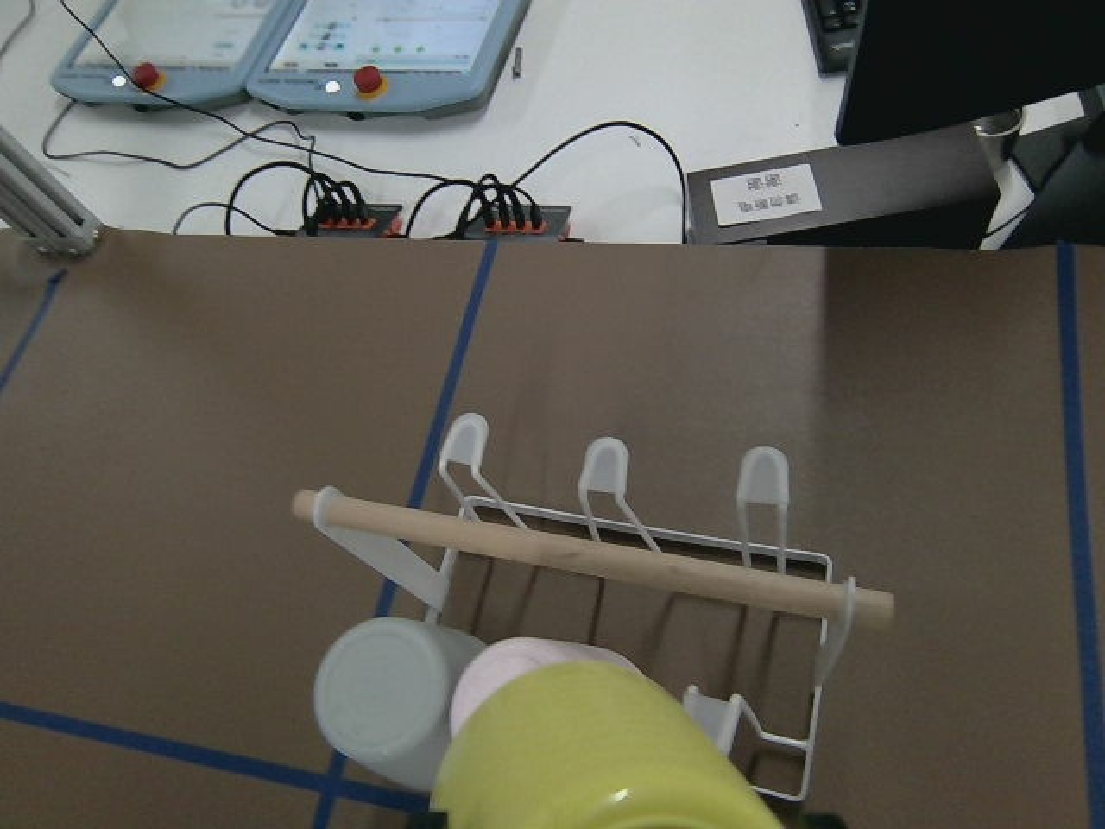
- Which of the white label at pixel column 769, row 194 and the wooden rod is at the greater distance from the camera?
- the white label
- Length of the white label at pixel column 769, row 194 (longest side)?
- approximately 8.0cm
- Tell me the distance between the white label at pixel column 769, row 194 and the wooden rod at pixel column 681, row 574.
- approximately 43.3cm
